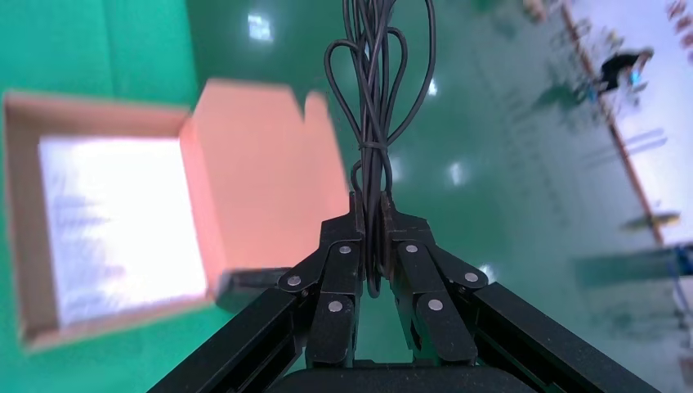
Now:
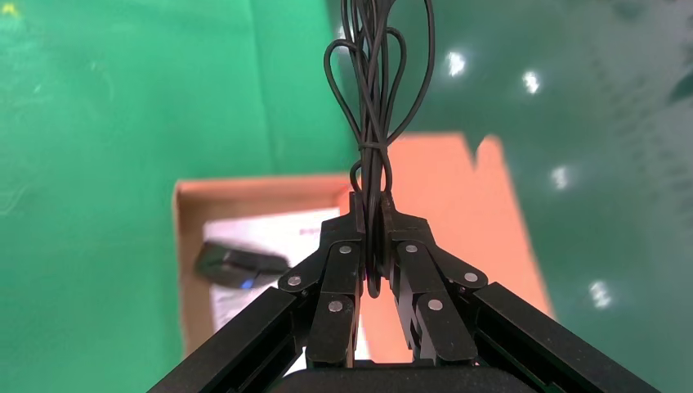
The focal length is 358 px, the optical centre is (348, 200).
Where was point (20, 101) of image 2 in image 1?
out of view
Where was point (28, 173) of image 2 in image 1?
out of view
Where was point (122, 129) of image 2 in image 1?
out of view
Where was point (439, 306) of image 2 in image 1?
on the gripper
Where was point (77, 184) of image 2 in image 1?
out of view
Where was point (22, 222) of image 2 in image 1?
out of view
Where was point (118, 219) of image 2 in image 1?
out of view
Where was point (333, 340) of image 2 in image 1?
on the gripper
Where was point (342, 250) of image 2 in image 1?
on the gripper
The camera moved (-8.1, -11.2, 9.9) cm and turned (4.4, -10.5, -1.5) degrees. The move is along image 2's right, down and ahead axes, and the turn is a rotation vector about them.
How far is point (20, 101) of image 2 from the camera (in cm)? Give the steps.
Match in image 1: out of view, so can't triangulate
Depth by eye ≈ 30.9 cm
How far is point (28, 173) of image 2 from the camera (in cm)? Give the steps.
Match in image 1: out of view, so can't triangulate
Depth by eye ≈ 29.7 cm
